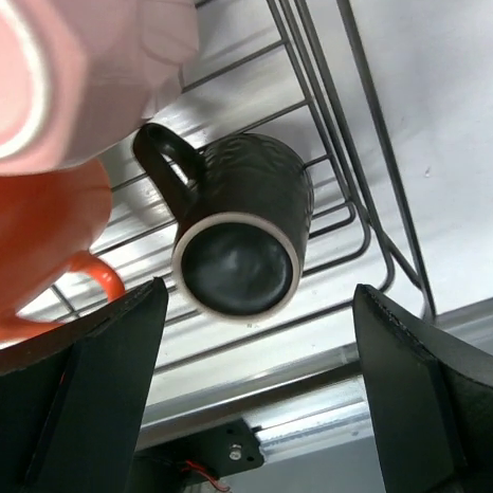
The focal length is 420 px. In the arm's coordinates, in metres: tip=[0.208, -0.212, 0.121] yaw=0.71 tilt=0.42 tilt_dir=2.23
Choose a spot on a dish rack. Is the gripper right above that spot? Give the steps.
Dish rack: at (355, 210)
Where the gripper would land: (259, 275)
Error right in the picture ≈ 0.058 m
Error up in the picture ≈ -0.015 m (measured in the arm's xy plane; from this camera angle, the point appears above the landing spot)
Picture right, in the arm's axes = (cos(yaw), sin(yaw)) = (cos(0.71), sin(0.71)) = (0.758, 0.652)
Picture up, in the arm's axes = (-sin(yaw), cos(yaw)) = (-0.652, 0.758)
Move = error right · picture right + error up · picture up = 0.058 · (0.758, 0.652) + (-0.015) · (-0.652, 0.758) = (0.054, 0.026) m
New position = tip + move = (0.208, -0.212) + (0.054, 0.026) = (0.262, -0.186) m
Length of the move = √(0.054² + 0.026²) = 0.060 m
Lined up (within 0.02 m)? 0.060 ≥ 0.02, so no
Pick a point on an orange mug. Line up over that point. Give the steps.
Orange mug: at (15, 233)
Where the gripper would land: (259, 275)
Error right in the picture ≈ -0.093 m
Error up in the picture ≈ 0.015 m
Picture right, in the arm's axes = (cos(yaw), sin(yaw)) = (cos(0.71), sin(0.71)) = (0.758, 0.652)
Picture up, in the arm's axes = (-sin(yaw), cos(yaw)) = (-0.652, 0.758)
Move = error right · picture right + error up · picture up = -0.093 · (0.758, 0.652) + 0.015 · (-0.652, 0.758) = (-0.080, -0.049) m
New position = tip + move = (0.208, -0.212) + (-0.080, -0.049) = (0.128, -0.261) m
Length of the move = √((-0.080)² + (-0.049)²) = 0.094 m
Lined up already (within 0.02 m)? 0.094 ≥ 0.02, so no
